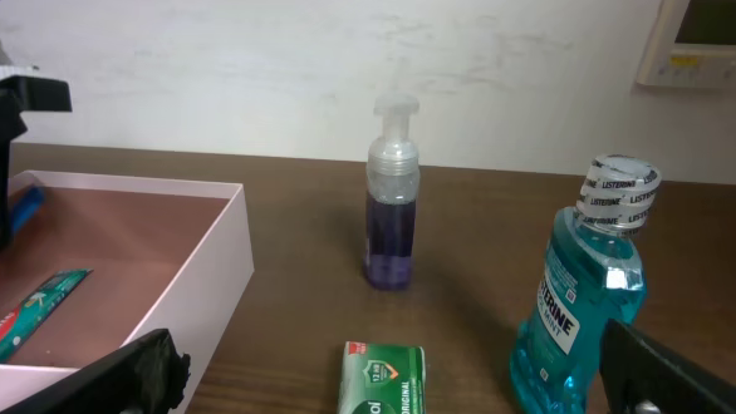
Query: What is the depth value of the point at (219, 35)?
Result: 56.0 cm, roughly.
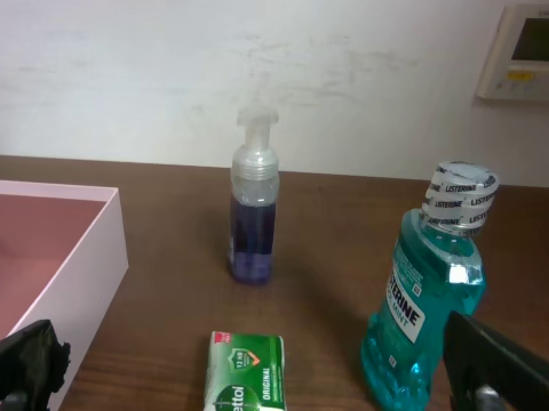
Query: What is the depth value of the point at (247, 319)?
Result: 33.2 cm, roughly.
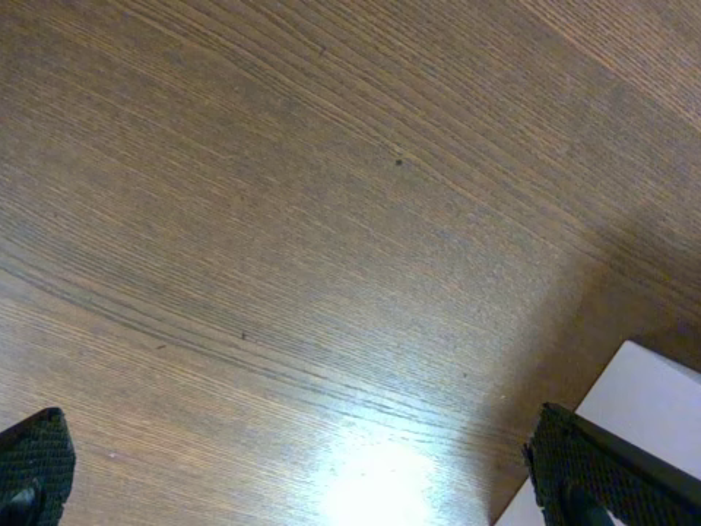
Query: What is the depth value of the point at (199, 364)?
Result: 29.3 cm, roughly.
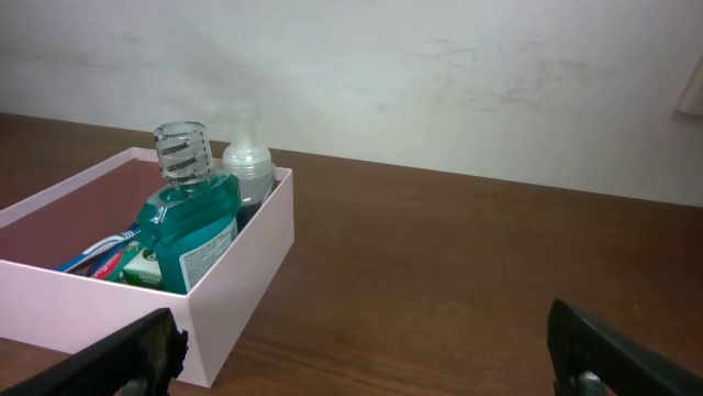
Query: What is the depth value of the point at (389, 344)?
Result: 29.9 cm, roughly.
